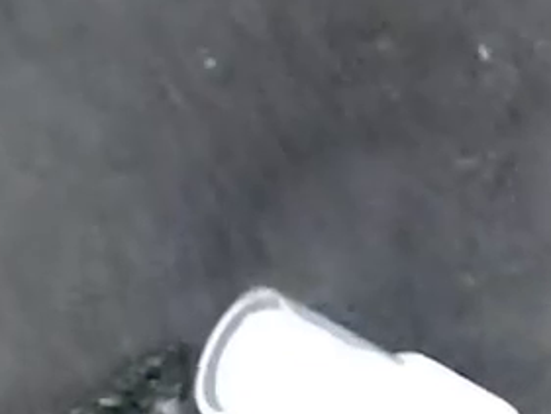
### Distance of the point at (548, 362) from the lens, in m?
About 0.135 m.

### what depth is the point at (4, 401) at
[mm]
About 117 mm.

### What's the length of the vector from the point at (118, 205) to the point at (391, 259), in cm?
About 3.7 cm.

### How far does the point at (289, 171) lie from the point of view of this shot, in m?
About 0.107 m.

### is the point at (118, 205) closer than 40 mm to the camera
No.

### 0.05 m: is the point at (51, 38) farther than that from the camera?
Yes.

